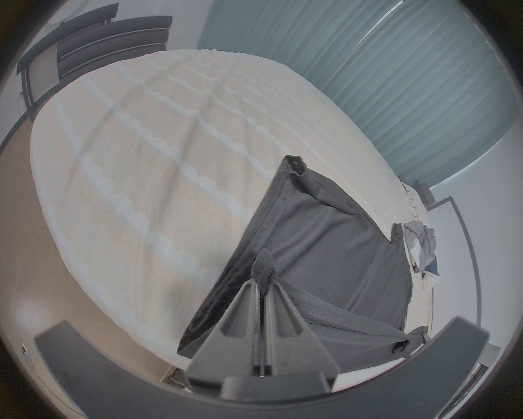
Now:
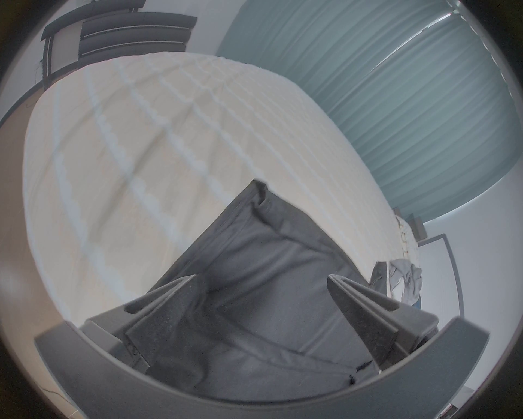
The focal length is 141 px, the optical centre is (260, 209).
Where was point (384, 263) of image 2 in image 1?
[399, 224]
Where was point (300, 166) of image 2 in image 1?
[315, 142]
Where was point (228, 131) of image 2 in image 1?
[250, 116]
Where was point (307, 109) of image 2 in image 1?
[304, 89]
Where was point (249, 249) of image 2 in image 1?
[298, 214]
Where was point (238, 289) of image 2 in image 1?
[299, 248]
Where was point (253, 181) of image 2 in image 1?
[286, 157]
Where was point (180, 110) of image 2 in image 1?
[202, 102]
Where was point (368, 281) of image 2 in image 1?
[389, 239]
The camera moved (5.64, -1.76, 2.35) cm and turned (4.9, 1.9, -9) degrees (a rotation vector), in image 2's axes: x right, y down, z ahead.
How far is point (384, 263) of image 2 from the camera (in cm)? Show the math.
Same point in image 1: (399, 224)
Lens distortion: too large to triangulate
Estimated depth ~ 37.2 cm
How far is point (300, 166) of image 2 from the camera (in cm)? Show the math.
Same point in image 1: (315, 142)
Lens distortion: too large to triangulate
Estimated depth ~ 31.1 cm
